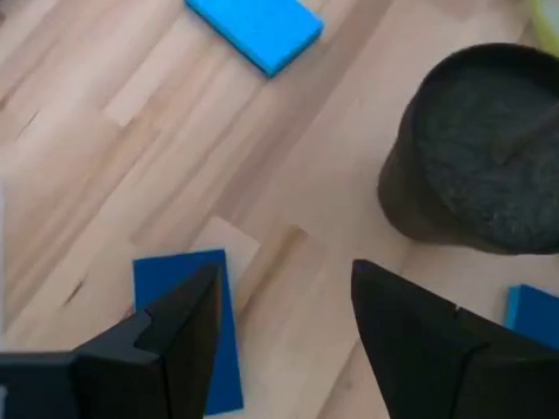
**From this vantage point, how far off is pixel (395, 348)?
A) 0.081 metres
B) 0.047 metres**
A)

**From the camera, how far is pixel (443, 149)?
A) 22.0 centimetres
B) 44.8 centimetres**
A)

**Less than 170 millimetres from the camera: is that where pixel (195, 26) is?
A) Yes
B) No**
B)

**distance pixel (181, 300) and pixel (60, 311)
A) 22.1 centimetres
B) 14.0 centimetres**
A)

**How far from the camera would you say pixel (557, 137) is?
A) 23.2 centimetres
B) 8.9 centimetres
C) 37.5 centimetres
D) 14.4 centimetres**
A)

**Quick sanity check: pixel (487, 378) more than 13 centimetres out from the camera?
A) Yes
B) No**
B)

